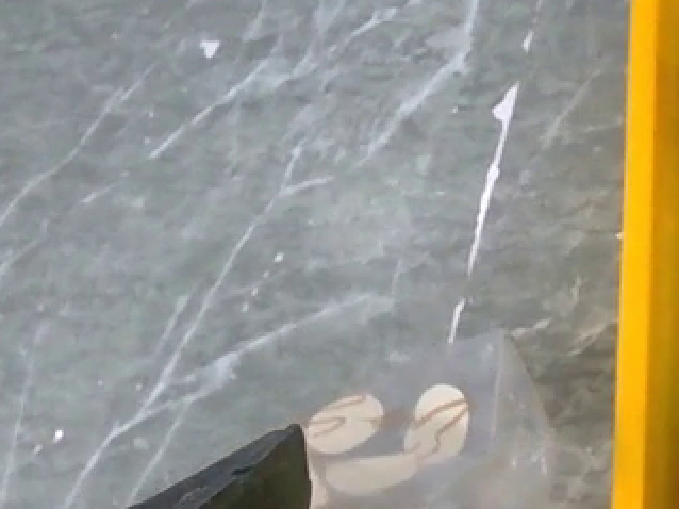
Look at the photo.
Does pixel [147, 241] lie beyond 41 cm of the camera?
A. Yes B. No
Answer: A. Yes
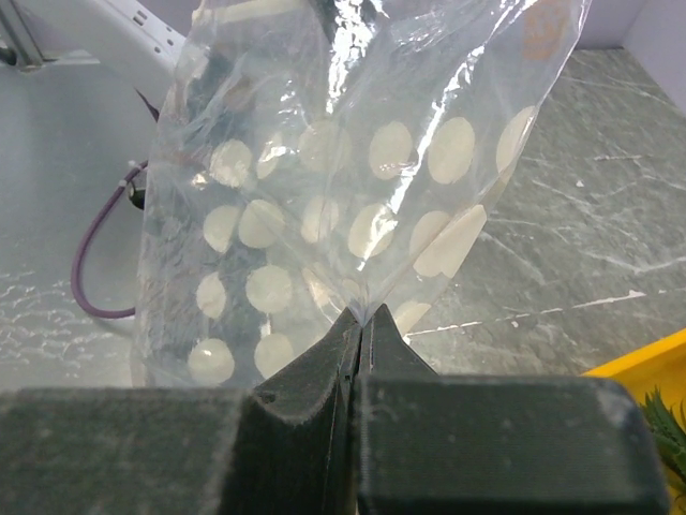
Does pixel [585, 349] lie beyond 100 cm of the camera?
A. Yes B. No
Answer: B. No
